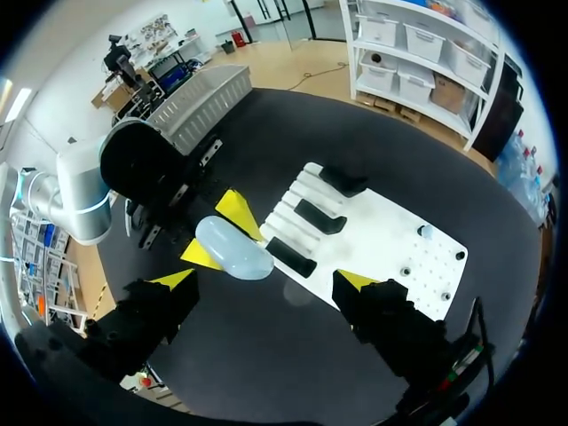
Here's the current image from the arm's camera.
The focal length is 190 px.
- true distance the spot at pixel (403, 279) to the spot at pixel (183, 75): 4001 mm
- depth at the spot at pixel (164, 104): 449 mm
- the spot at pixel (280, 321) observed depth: 205 mm
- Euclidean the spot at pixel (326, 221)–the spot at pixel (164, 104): 571 mm
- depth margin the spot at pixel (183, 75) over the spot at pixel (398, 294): 2557 mm
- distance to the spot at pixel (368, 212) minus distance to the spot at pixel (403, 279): 49 mm
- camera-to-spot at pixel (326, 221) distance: 218 mm
